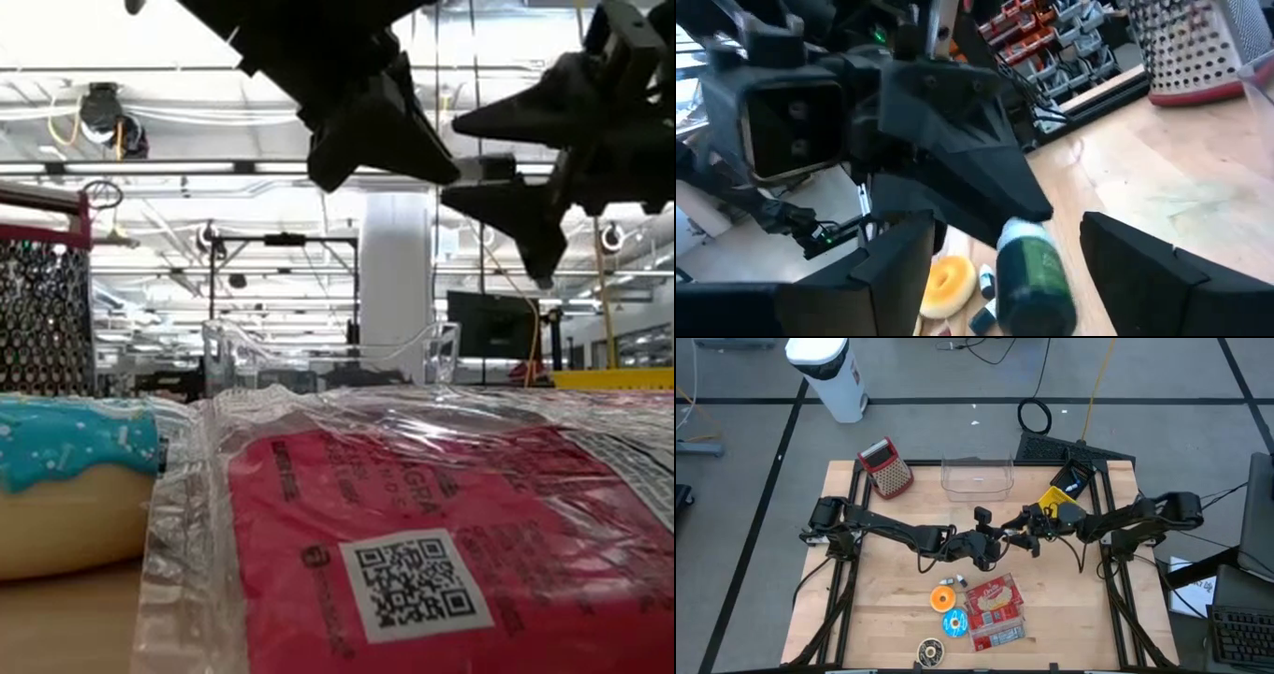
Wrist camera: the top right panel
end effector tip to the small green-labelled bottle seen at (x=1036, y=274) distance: 3.5 centimetres
